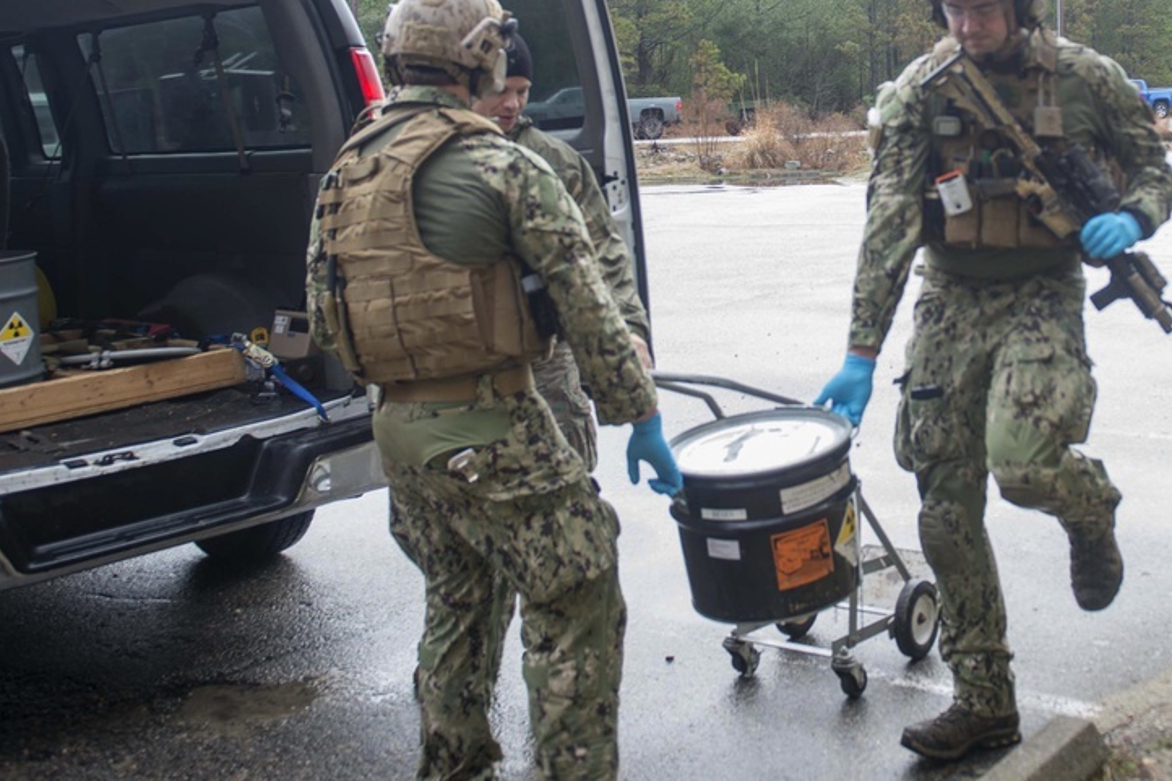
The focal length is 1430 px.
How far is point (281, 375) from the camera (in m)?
4.676
